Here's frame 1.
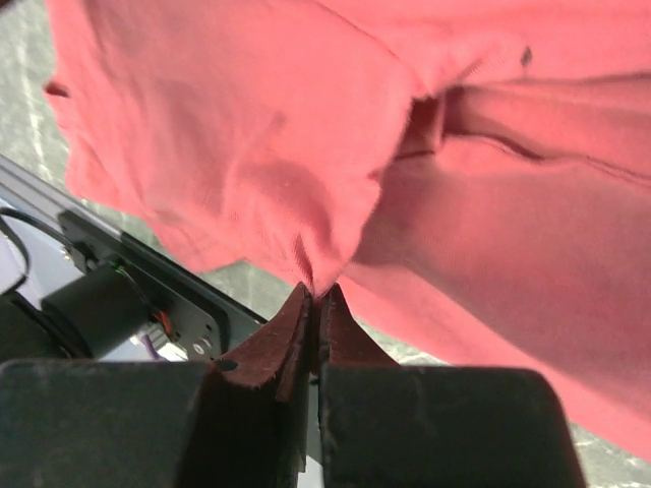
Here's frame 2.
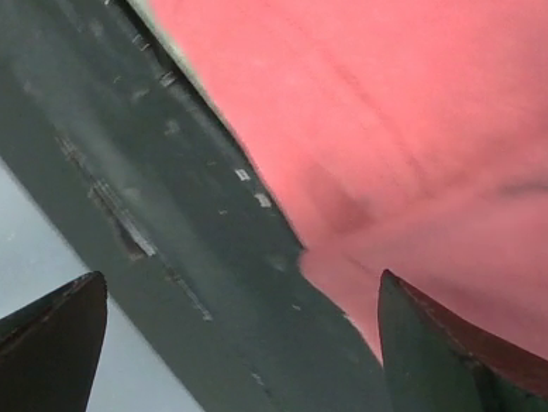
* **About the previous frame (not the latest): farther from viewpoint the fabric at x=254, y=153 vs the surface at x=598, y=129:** the fabric at x=254, y=153
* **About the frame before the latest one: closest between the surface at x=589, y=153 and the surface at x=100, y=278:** the surface at x=589, y=153
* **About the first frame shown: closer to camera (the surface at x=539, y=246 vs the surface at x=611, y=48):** the surface at x=611, y=48
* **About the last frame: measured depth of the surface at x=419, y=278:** 17.1 cm
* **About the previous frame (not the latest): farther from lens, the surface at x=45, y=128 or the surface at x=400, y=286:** the surface at x=45, y=128
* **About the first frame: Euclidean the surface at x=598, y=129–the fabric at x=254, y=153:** 12.1 cm
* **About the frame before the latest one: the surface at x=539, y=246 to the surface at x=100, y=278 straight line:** 30.5 cm
